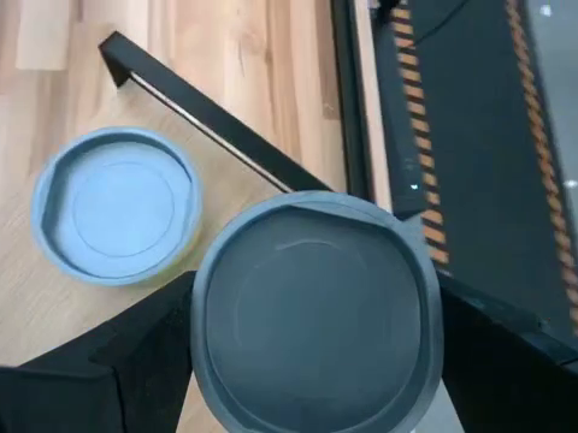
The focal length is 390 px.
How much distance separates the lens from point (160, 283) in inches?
7.20

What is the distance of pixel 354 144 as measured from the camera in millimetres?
365

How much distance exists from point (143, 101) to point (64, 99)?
7.72 inches

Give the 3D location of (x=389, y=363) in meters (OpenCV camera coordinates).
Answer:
(0.027, 0.039, 0.105)

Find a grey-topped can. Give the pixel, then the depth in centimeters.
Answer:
[310,319], 10.5 centimeters

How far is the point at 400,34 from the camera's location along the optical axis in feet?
1.368

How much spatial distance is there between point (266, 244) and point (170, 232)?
0.069 m

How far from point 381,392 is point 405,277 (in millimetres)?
32

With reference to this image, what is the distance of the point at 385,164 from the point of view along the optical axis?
371mm

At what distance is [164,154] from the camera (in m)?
0.166

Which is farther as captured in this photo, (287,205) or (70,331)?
(70,331)

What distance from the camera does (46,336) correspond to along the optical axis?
16.9 centimetres

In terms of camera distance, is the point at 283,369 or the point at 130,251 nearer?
the point at 283,369

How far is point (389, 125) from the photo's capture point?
387 millimetres

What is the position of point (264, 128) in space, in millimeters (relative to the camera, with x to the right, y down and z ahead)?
(-23, -83, 368)

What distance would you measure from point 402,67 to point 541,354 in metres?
0.393

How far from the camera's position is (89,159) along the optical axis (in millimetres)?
159

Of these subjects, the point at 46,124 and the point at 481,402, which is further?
the point at 46,124
